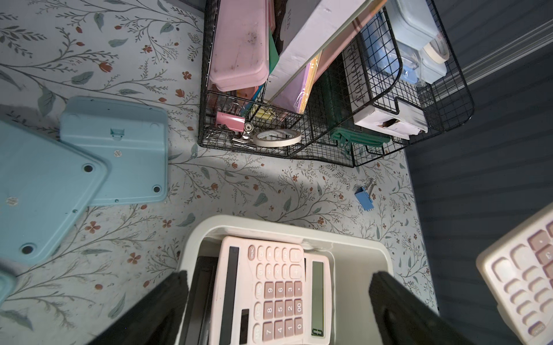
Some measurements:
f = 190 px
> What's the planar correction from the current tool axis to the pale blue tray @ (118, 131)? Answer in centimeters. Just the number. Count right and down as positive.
(-21.3, -1.6)
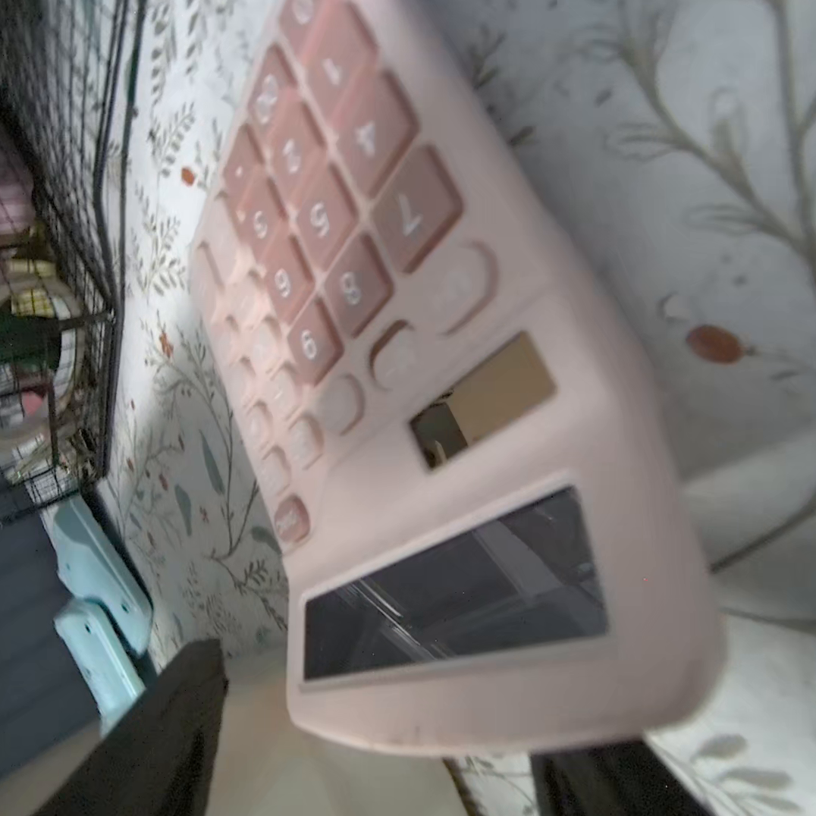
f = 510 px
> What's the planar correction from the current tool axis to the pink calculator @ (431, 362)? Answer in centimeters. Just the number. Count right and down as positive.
(0.9, -5.2)
